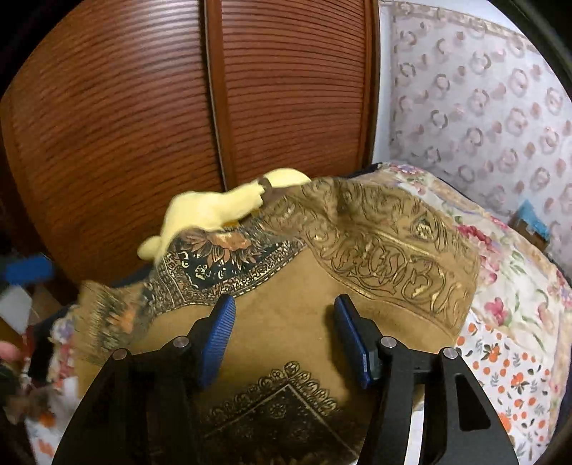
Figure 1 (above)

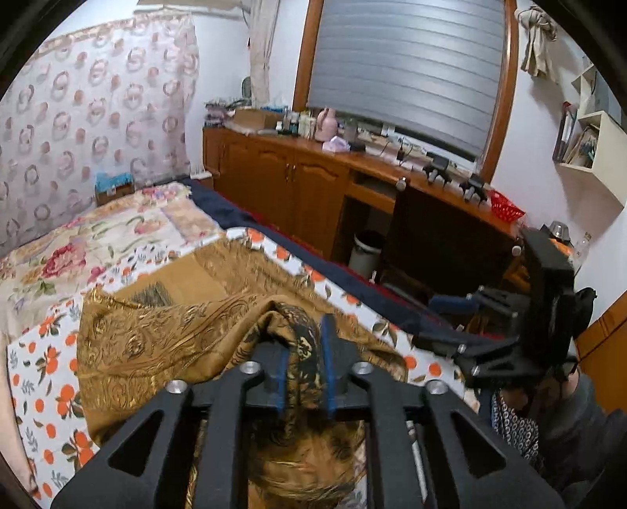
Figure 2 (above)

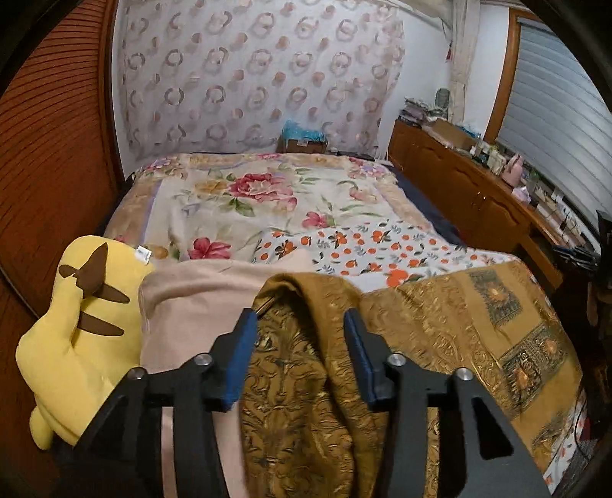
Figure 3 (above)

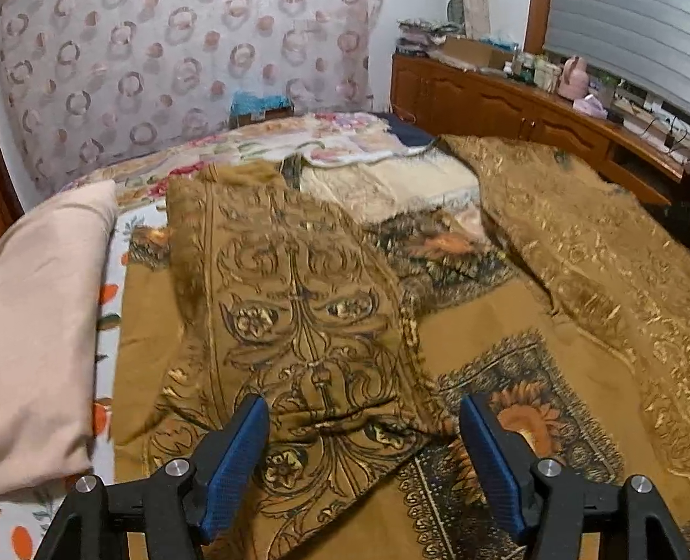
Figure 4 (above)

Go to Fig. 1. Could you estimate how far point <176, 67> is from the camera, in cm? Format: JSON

{"value_cm": 27.2}

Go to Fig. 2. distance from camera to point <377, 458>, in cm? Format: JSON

{"value_cm": 4.0}

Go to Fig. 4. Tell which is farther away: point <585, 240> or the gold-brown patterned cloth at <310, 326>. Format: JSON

{"value": "point <585, 240>"}

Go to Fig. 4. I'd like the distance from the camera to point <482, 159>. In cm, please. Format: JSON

{"value_cm": 32.0}

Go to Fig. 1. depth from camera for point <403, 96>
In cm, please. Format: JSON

{"value_cm": 80.0}

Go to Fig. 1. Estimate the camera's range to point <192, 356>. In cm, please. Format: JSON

{"value_cm": 6.7}

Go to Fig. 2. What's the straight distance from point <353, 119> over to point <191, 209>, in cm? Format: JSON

{"value_cm": 110.7}

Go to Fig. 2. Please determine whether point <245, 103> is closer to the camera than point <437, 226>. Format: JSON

{"value": false}

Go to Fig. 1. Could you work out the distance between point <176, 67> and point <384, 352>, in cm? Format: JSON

{"value_cm": 47.6}

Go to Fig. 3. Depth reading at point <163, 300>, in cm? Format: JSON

{"value_cm": 18.3}

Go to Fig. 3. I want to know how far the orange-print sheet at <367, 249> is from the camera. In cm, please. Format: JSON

{"value_cm": 59.9}

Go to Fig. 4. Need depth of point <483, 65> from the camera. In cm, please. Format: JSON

{"value_cm": 136.7}

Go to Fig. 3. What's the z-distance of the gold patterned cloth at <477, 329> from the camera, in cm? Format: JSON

{"value_cm": 20.4}

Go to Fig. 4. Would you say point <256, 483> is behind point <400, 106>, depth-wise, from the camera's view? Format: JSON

{"value": false}

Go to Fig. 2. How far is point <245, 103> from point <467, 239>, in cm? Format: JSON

{"value_cm": 190.0}

